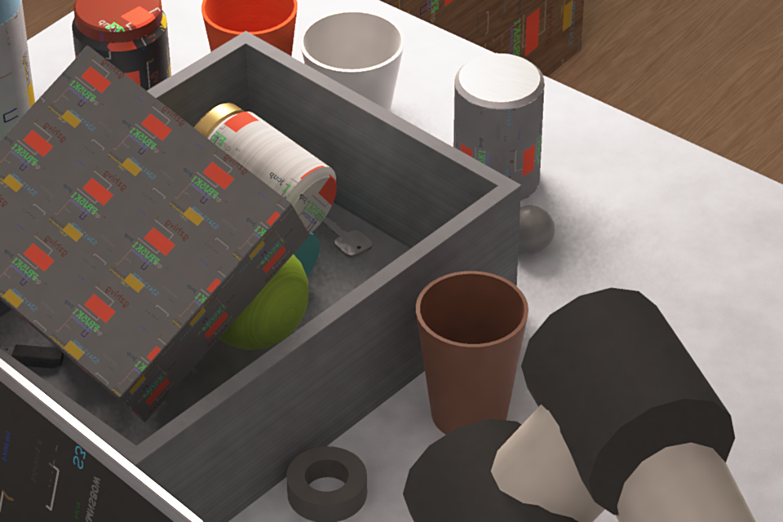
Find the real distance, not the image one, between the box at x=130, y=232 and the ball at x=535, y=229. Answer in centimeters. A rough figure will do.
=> 37 centimetres.
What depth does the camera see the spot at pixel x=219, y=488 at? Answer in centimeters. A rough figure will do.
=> 163 centimetres.
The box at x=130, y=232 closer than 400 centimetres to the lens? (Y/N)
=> Y.
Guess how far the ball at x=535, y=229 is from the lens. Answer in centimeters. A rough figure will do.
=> 186 centimetres.
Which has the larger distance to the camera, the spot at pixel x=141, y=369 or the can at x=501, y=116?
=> The can at x=501, y=116.
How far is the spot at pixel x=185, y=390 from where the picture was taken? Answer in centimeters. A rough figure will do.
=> 176 centimetres.
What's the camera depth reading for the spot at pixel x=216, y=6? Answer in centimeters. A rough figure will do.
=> 201 centimetres.
